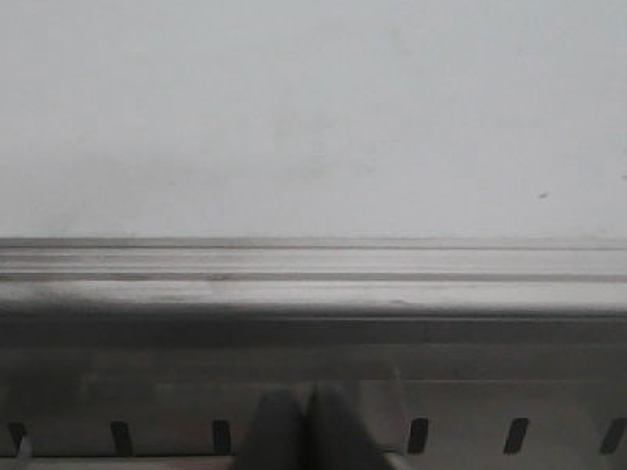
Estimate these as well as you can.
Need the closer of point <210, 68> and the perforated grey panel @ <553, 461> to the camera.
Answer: point <210, 68>
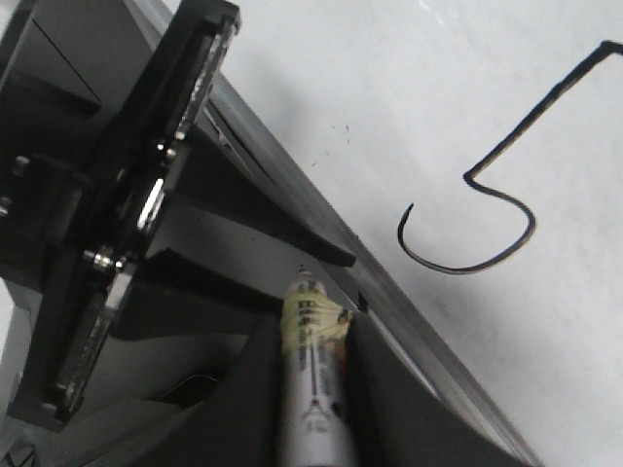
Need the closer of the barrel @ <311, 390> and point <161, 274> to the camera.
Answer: barrel @ <311, 390>
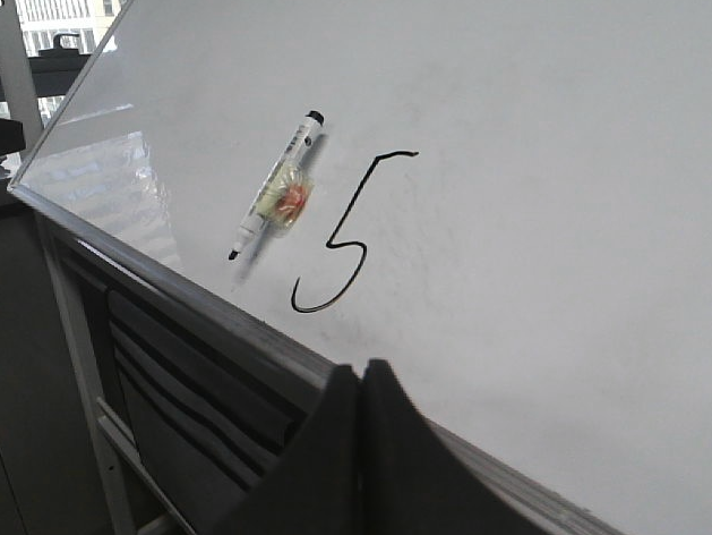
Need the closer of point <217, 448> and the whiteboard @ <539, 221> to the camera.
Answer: whiteboard @ <539, 221>
